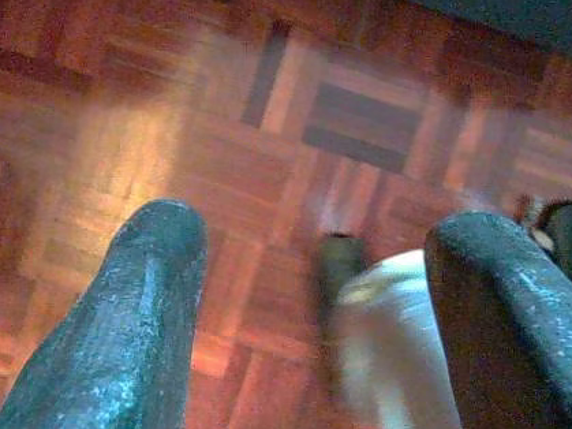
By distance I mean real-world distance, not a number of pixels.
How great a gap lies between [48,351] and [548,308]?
2.33 inches

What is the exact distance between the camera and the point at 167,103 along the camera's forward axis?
0.667 m

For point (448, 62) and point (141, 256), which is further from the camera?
point (448, 62)

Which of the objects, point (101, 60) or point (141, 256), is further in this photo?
point (101, 60)

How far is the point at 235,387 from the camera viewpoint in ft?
2.329

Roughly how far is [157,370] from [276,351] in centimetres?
65.9

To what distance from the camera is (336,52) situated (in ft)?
2.176

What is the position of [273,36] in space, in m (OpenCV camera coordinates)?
(-0.015, -0.214, 0.660)

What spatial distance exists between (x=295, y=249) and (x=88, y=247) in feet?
0.855

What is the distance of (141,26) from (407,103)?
1.100 ft

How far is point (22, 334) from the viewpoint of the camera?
70.9 cm

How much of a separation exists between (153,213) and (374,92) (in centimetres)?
60.9

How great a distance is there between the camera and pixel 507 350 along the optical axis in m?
0.071

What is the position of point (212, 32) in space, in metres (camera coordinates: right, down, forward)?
(-0.089, -0.219, 0.658)

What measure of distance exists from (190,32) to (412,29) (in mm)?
268

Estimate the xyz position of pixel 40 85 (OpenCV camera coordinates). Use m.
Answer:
(-0.302, -0.158, 0.668)

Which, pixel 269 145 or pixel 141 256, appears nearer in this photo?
pixel 141 256

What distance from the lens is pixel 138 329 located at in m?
0.062

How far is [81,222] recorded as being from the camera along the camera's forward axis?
26.99 inches

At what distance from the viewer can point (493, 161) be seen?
2.238ft

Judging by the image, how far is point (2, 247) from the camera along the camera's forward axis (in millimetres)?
691
